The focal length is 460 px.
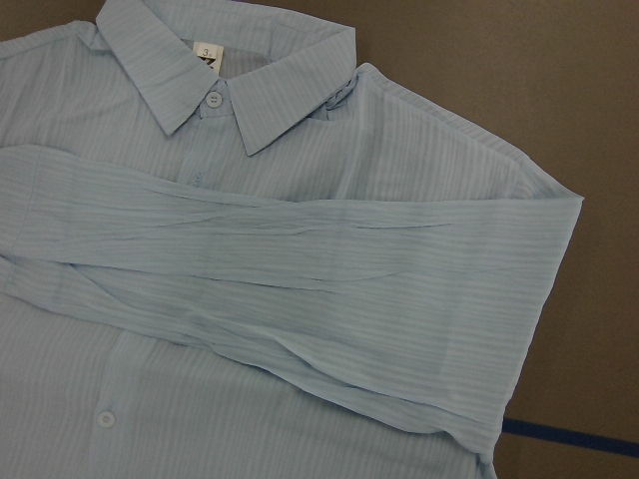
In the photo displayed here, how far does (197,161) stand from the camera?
1.183 ft

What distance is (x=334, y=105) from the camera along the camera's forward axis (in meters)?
0.359

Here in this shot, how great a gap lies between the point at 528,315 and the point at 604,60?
0.206 meters

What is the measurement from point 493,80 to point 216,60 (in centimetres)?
21.9

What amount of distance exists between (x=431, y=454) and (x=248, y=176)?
0.794ft

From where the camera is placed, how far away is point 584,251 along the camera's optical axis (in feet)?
1.100

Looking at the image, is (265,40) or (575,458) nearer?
(575,458)

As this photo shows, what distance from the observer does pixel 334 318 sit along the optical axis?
335 mm

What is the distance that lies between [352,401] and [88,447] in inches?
7.70

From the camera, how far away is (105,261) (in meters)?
0.354

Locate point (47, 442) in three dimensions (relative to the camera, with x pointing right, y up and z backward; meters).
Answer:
(-0.201, -0.151, -0.338)

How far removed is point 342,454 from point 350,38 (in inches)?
12.20

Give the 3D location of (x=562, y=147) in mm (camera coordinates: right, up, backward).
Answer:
(182, 68, -346)

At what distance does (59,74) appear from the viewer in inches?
14.87

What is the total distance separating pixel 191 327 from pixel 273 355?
0.065 meters

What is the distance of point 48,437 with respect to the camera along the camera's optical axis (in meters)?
0.338

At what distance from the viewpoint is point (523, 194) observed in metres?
0.341

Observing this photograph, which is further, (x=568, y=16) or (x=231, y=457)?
(x=568, y=16)

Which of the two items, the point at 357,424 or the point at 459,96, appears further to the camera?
the point at 459,96

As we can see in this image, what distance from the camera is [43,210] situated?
36.2cm

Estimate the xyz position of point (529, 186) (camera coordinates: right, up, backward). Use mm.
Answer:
(155, 38, -342)
